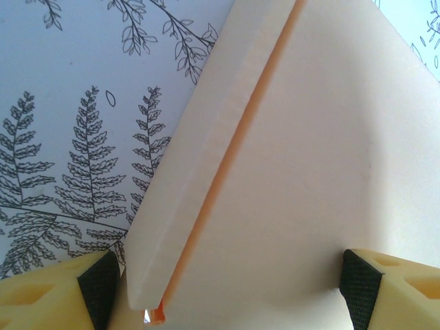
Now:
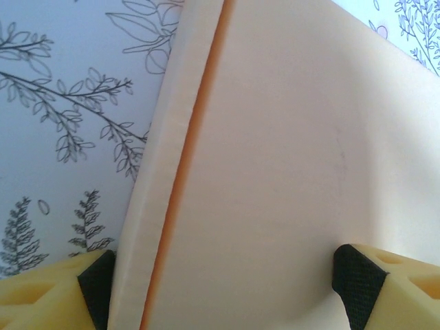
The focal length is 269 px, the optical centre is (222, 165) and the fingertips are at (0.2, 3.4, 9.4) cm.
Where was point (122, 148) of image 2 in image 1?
[182, 47]
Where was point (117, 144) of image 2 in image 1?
[178, 41]
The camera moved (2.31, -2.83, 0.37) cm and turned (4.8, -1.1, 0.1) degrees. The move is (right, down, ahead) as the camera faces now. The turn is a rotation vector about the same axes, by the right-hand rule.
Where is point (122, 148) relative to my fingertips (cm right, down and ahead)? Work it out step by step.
Match in image 1: (182, 47)
Lens distortion: small
Without the rotation = (182, 47) rotated by (-4.8, 1.1, -0.1) degrees = (188, 73)
Parallax in y = 73 - 148 = -75 px
Pixels from centre = 73 - 165 = -92 px
Depth = (focal length * move down - pixels from centre * move ahead) / parallax = (269 * (-2.83) - (-92) * 0.37) / (-75) = (-761.27 - (-34.04)) / (-75) = -727.23 / (-75) = 9.7 cm
Right of the camera = (x - centre x) * depth / focal length = (122 - 222) * 9.7 / 269 = -3.6 cm
Down from the camera = (y - centre y) * depth / focal length = (148 - 165) * 9.7 / 269 = -0.6 cm
From the fingertips = (right, down, depth) - fingertips = (-3.6, -0.6, 9.7) - (0.2, 3.4, 9.4) = (-3.8, -4.0, 0.3) cm
Between the fingers? no
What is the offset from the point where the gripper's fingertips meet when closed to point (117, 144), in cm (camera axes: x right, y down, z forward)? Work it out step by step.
Match in image 1: (178, 41)
Lens distortion: small
Without the rotation = (178, 41) rotated by (-4.8, 1.1, -0.1) degrees = (184, 68)
Parallax in y = 68 - 144 = -76 px
Pixels from centre = 68 - 165 = -97 px
Depth = (focal length * move down - pixels from centre * move ahead) / parallax = (269 * (-2.83) - (-97) * 0.37) / (-76) = (-761.27 - (-35.89)) / (-76) = -725.38 / (-76) = 9.5 cm
Right of the camera = (x - centre x) * depth / focal length = (117 - 222) * 9.5 / 269 = -3.7 cm
Down from the camera = (y - centre y) * depth / focal length = (144 - 165) * 9.5 / 269 = -0.7 cm
From the fingertips = (right, down, depth) - fingertips = (-3.7, -0.7, 9.5) - (0.2, 3.4, 9.4) = (-3.9, -4.1, 0.1) cm
Between the fingers? no
